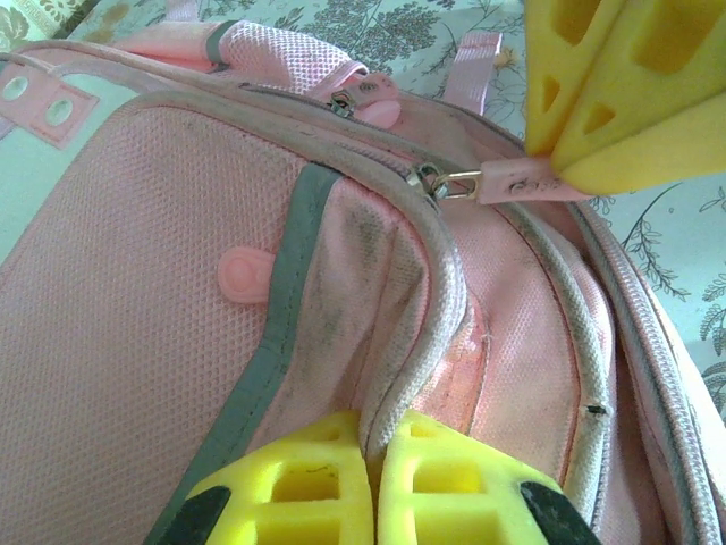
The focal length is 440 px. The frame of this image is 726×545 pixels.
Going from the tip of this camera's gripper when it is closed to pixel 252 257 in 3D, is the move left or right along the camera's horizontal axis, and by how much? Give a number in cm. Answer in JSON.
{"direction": "left", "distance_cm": 3.0}

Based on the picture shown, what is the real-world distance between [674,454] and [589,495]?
2.5 centimetres

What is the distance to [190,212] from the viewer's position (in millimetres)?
119

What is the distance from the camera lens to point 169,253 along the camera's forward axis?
119 millimetres

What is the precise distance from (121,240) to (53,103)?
8.5 centimetres

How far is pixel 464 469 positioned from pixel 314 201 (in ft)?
0.21

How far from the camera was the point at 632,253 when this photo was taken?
20.8cm

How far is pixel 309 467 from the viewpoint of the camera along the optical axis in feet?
0.24

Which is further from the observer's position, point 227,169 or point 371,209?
point 227,169

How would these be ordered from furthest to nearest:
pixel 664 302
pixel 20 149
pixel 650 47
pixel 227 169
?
pixel 664 302 > pixel 20 149 > pixel 227 169 > pixel 650 47

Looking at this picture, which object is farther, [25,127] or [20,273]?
[25,127]

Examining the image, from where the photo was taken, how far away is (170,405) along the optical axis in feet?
0.35

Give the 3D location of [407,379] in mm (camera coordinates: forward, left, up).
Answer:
(79, -7, -19)

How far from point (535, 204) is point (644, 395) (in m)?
0.05

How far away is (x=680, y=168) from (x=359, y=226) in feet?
0.20

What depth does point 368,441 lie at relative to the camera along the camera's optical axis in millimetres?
77

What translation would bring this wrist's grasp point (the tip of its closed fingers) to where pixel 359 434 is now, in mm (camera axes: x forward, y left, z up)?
(-14, 3, 5)

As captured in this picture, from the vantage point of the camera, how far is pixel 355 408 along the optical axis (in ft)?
0.31

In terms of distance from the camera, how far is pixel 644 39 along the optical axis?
0.222 ft

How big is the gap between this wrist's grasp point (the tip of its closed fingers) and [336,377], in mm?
15

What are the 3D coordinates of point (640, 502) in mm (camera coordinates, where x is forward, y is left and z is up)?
(102, -64, -53)

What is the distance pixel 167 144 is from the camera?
0.414 ft

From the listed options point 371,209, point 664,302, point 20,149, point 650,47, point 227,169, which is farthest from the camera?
point 664,302

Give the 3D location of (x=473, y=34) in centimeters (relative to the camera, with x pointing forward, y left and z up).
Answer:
(29.7, -7.2, 16.1)

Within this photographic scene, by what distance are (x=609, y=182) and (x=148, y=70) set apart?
158mm

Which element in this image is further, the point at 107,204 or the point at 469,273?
the point at 107,204

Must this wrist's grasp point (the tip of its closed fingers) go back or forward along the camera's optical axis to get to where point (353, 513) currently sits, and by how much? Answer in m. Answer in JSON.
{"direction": "back", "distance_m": 0.036}
